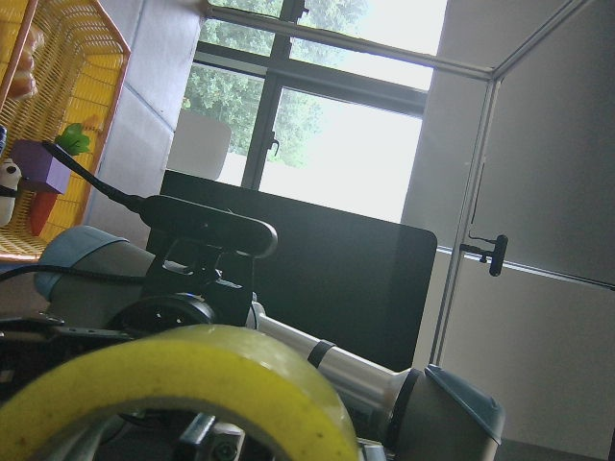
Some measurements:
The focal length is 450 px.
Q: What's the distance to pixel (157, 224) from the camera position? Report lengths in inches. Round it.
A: I'd say 12 inches.
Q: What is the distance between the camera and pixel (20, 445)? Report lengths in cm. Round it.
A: I'd say 10 centimeters.
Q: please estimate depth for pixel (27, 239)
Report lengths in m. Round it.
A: Roughly 0.70 meters from the viewpoint.
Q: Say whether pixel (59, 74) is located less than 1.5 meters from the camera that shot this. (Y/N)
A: Y
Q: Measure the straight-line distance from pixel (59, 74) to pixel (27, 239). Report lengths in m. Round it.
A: My estimate is 0.27 meters.
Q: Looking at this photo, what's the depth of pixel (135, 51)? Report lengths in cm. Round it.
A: It's about 97 centimeters away.
